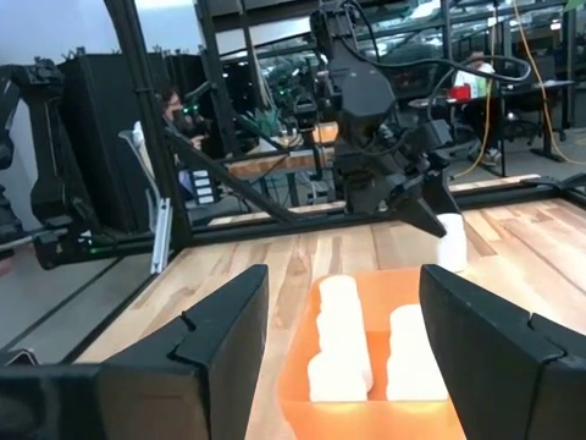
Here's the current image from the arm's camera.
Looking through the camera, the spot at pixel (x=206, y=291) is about sixty centimetres away.
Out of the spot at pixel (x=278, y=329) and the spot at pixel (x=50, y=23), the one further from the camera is the spot at pixel (x=50, y=23).
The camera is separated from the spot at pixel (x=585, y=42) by three hundred sixty-five centimetres.
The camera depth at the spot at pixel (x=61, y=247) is eighty-eight centimetres.
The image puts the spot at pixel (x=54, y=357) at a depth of fifty-one centimetres.
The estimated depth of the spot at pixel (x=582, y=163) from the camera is three hundred thirty-nine centimetres.
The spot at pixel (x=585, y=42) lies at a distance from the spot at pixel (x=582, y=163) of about one hundred twenty-six centimetres.
